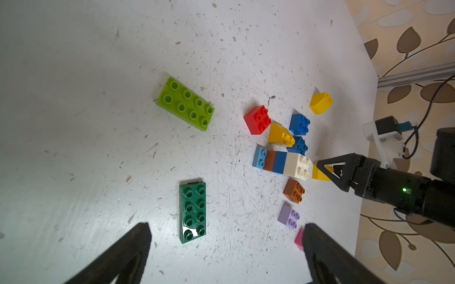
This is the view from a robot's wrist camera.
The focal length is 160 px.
What's the minimum gripper opening that fits around the dark green plate at (193, 211)? (in centimeters) Return JSON.
Answer: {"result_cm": 3.3}
Depth estimate for the dark green plate at (193, 211), please. (in centimeters) Return JSON.
Answer: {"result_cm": 19.2}
Give the depth of the lime plate at (185, 105) relative to the camera. (in centimeters) Return JSON.
Answer: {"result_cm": 18.1}
